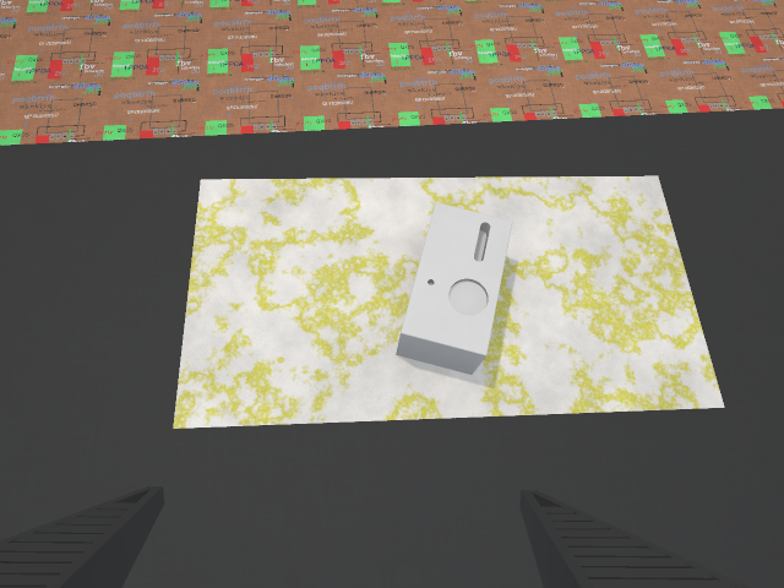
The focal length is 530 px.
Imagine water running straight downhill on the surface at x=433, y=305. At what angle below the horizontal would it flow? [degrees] 0
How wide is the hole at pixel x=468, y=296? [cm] 3.2
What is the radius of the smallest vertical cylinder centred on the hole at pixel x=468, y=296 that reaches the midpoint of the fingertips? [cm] 18.1
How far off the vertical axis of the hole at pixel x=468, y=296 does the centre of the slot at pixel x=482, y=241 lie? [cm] 5.3
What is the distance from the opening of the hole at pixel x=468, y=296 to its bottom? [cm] 0.4
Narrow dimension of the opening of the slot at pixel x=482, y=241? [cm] 0.8
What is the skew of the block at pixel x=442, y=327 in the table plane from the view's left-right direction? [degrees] 75
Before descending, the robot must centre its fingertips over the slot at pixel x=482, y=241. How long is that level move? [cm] 23.3
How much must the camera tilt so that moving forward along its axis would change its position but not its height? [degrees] 67
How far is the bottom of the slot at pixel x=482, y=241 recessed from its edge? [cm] 1.5
